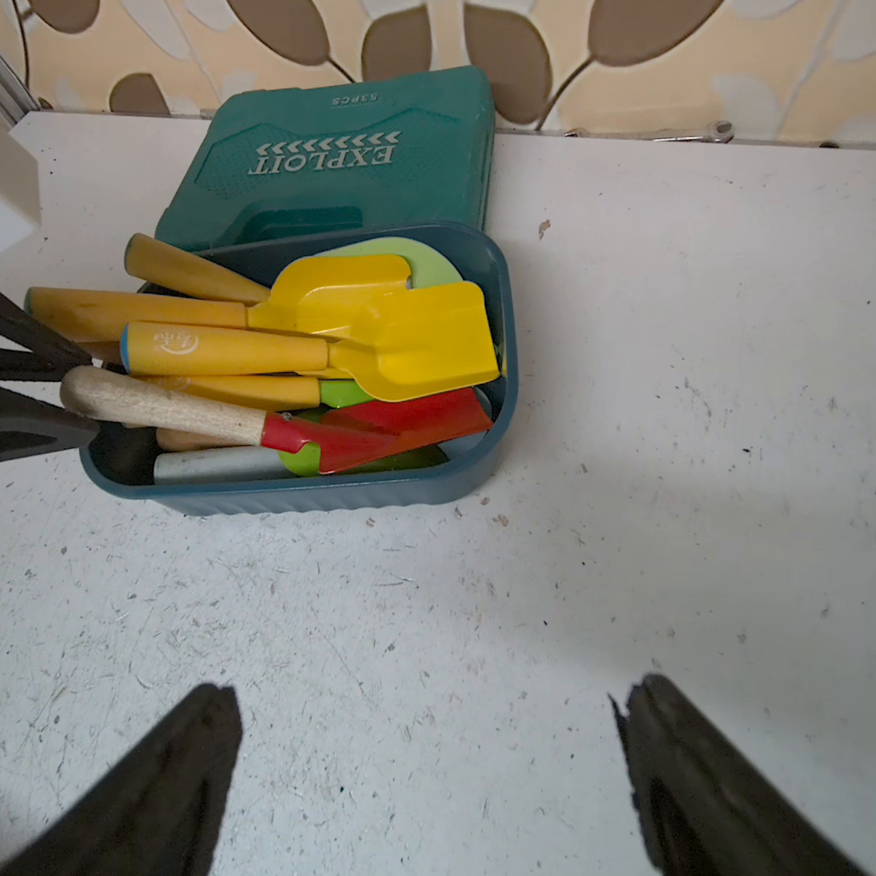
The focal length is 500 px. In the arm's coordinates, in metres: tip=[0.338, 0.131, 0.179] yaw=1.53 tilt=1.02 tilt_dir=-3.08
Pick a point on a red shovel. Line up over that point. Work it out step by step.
Red shovel: at (380, 429)
Where the gripper would land: (478, 738)
Gap right in the image ≈ -0.044 m
Gap up in the image ≈ 0.134 m
Image right, in the arm's axes = (cos(yaw), sin(yaw)) = (cos(1.53), sin(1.53)) = (0.041, 0.999)
Image up, in the arm's axes = (-sin(yaw), cos(yaw)) = (-0.999, 0.041)
Move = gap right × image right + gap up × image up = -0.044 × (0.041, 0.999) + 0.134 × (-0.999, 0.041) = (-0.136, -0.038) m
Goal = tip + move = (0.338, 0.131) + (-0.136, -0.038) = (0.202, 0.093) m
Length of the move = √((-0.136)² + (-0.038)²) = 0.141 m
Already lined up (within 0.02 m)? 0.141 ≥ 0.02, so no
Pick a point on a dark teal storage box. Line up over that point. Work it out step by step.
Dark teal storage box: at (117, 458)
Where the gripper would land: (478, 738)
Gap right in the image ≈ -0.198 m
Gap up in the image ≈ 0.128 m
Image right, in the arm's axes = (cos(yaw), sin(yaw)) = (cos(1.53), sin(1.53)) = (0.041, 0.999)
Image up, in the arm's axes = (-sin(yaw), cos(yaw)) = (-0.999, 0.041)
Move = gap right × image right + gap up × image up = -0.198 × (0.041, 0.999) + 0.128 × (-0.999, 0.041) = (-0.136, -0.193) m
Goal = tip + move = (0.338, 0.131) + (-0.136, -0.193) = (0.202, -0.062) m
Length of the move = √((-0.136)² + (-0.193)²) = 0.236 m
Already lined up (within 0.02 m)? 0.236 ≥ 0.02, so no
